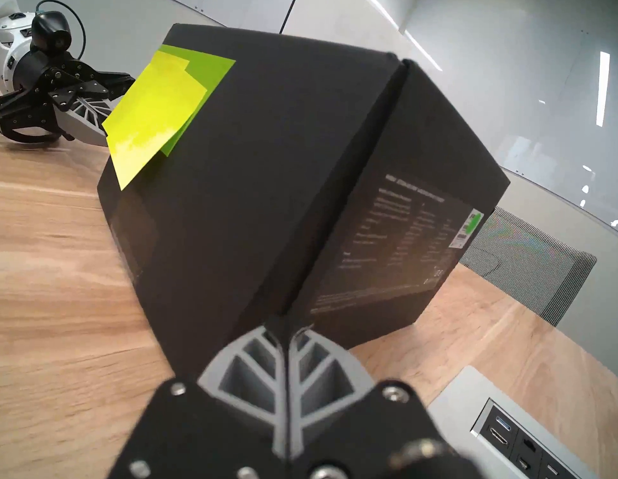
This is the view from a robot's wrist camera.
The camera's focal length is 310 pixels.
<question>Can you tell how far point (294, 407) is from the camera (cm)?</question>
<answer>7.4 cm</answer>
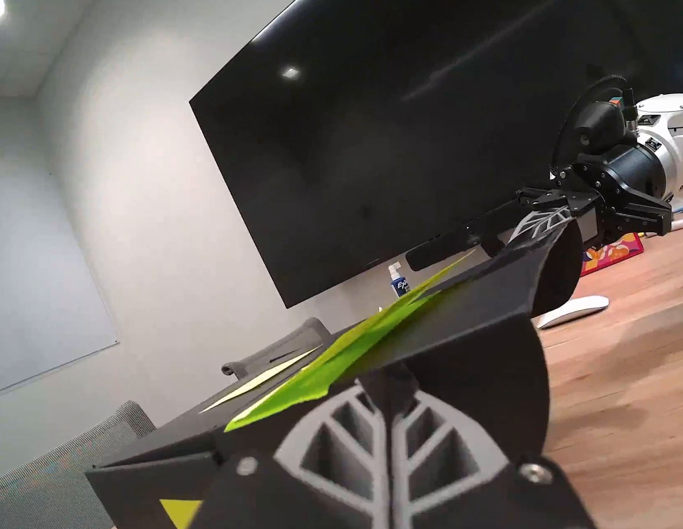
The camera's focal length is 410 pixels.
<question>Can you tell how far point (421, 69) is from the camera (cm)?</question>
<answer>118.2 cm</answer>
